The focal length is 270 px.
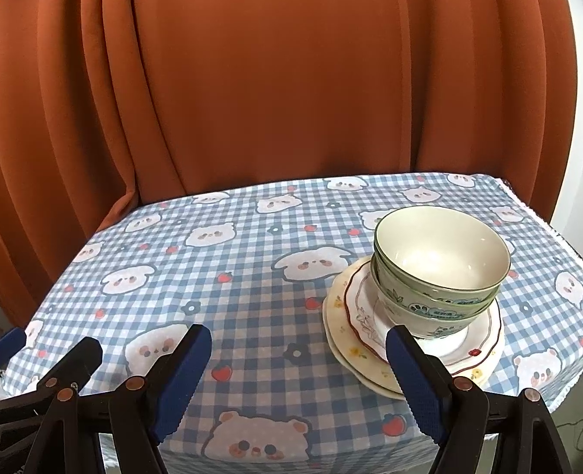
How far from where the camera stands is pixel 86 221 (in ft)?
2.024

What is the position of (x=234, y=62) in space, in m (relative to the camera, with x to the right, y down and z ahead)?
(-0.127, -0.392, 0.493)

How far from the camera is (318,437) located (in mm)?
190

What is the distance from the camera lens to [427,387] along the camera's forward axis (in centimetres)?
6.9

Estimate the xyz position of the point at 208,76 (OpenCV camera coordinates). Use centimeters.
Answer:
(-18.8, -36.7, 50.6)

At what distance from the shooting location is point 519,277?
32.0 cm

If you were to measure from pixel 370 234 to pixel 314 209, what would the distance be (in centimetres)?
14.3

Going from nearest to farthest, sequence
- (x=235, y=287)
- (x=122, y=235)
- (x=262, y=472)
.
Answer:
1. (x=262, y=472)
2. (x=235, y=287)
3. (x=122, y=235)

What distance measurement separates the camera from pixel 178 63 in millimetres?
474

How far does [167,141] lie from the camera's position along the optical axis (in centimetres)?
58.6

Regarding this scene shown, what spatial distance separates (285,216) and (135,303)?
12.77 inches

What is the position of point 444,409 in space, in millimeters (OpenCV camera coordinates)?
(47, 51, 59)

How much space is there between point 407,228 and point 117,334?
15.70 inches

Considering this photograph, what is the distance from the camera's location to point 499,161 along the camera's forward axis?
2.047 feet

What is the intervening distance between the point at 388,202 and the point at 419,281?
418 mm

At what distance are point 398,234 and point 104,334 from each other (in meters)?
0.411

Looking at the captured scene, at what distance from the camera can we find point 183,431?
196 millimetres

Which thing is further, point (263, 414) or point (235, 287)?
point (235, 287)

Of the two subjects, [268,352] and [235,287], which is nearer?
[268,352]

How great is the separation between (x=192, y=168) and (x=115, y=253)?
0.287 meters

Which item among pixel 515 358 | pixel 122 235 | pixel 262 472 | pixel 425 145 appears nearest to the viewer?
pixel 262 472

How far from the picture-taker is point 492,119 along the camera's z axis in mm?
560
